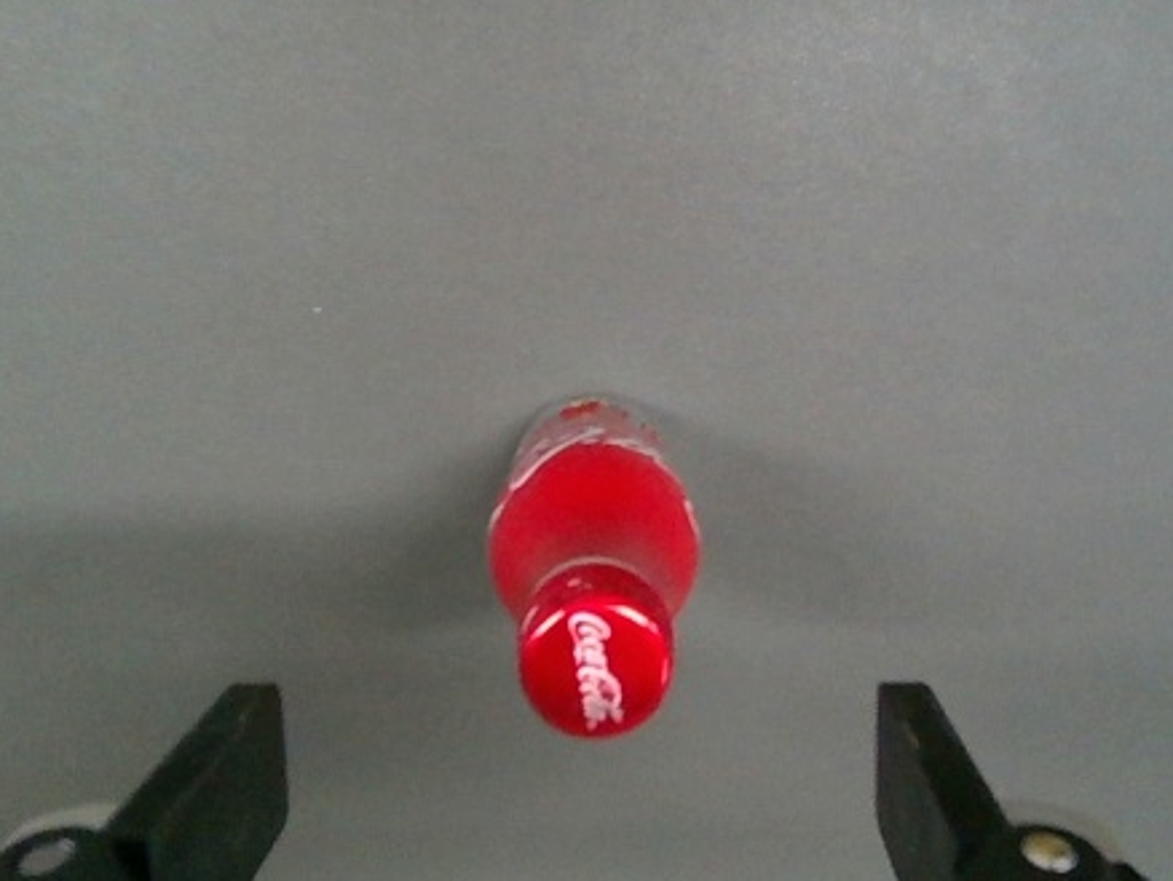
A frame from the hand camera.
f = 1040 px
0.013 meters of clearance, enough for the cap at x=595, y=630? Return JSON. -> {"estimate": false}
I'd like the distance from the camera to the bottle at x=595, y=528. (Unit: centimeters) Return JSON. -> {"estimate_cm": 21}
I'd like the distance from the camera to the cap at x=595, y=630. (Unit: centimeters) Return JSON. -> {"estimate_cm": 17}
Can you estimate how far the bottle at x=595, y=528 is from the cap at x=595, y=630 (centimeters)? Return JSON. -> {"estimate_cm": 4}
